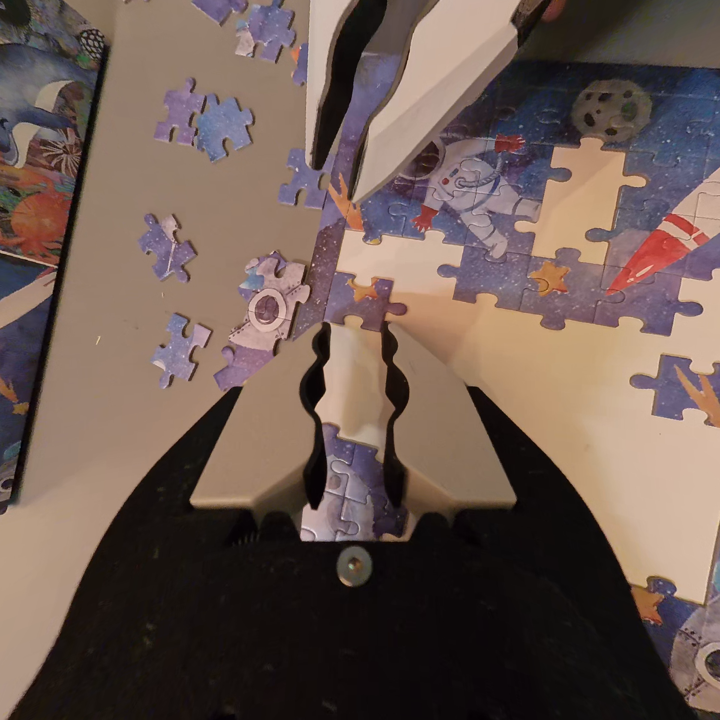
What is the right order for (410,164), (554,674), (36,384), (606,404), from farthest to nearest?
(36,384), (410,164), (606,404), (554,674)

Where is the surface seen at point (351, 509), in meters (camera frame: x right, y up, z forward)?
(-0.004, -0.076, 0.153)

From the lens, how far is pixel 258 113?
0.18 meters

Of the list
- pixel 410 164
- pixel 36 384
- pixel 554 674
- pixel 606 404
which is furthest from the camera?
pixel 36 384

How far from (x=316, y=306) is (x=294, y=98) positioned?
0.12m

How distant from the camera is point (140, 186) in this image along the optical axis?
18.6 centimetres

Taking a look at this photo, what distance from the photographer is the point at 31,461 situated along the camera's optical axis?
0.18 meters

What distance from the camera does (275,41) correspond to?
0.579ft

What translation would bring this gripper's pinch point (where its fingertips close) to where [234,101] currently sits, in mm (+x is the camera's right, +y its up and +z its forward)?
(-74, 138, 26)

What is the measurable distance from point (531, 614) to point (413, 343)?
0.09m

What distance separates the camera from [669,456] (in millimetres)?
132

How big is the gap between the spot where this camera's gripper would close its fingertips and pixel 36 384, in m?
0.21

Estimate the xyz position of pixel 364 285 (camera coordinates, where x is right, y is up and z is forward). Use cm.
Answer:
(0.2, 3.9, 16.0)

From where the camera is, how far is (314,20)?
0.310 feet

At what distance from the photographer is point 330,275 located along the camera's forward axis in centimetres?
16.3

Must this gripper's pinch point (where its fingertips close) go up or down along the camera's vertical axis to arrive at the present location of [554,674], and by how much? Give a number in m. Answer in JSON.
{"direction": "down", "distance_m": 0.056}

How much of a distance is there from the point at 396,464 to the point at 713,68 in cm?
23.0

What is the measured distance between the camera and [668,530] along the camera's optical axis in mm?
130

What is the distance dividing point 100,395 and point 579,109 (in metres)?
0.30

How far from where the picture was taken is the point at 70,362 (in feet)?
0.61

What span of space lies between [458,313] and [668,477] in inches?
4.50

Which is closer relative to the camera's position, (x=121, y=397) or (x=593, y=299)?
(x=593, y=299)

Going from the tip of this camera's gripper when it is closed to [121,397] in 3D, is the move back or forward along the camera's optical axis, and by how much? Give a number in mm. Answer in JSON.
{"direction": "forward", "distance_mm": 26}

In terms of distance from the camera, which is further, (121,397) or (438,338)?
(121,397)

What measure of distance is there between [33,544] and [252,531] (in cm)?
22.3

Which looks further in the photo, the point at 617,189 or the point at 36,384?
the point at 36,384

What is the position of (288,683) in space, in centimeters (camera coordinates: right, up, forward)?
(-0.9, -4.2, 3.9)
